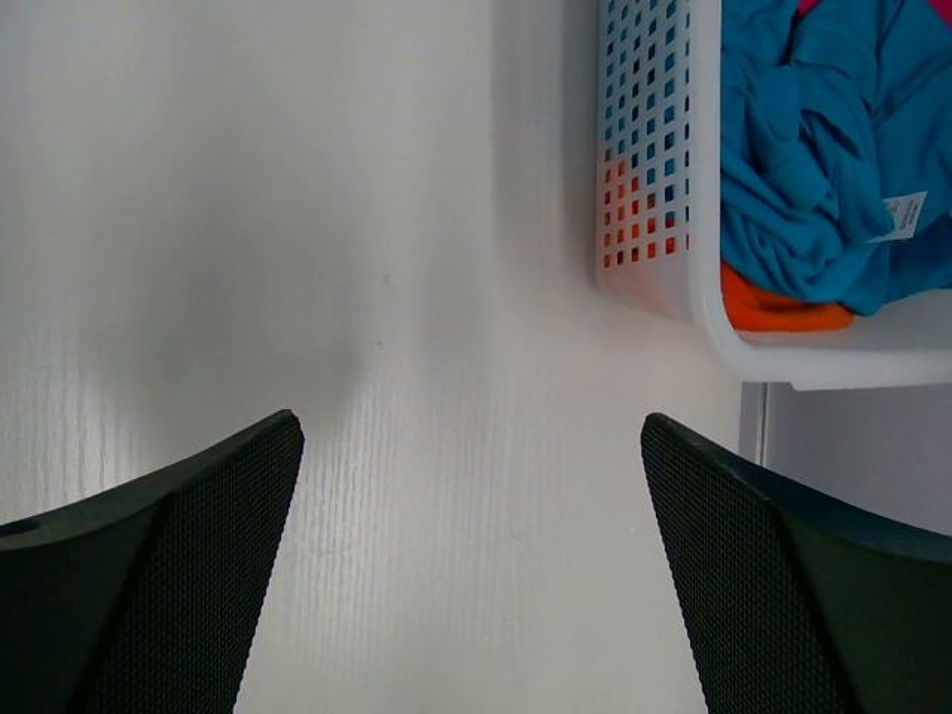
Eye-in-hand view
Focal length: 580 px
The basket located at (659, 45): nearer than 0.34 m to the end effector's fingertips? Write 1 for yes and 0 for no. 1
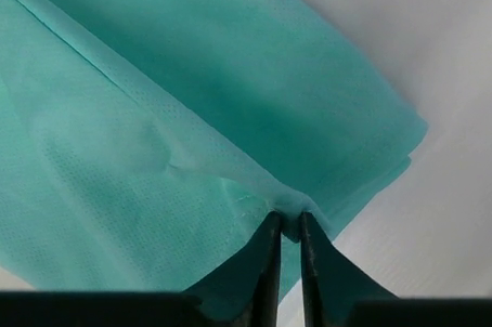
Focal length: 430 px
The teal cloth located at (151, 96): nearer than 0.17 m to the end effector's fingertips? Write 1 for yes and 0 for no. 1
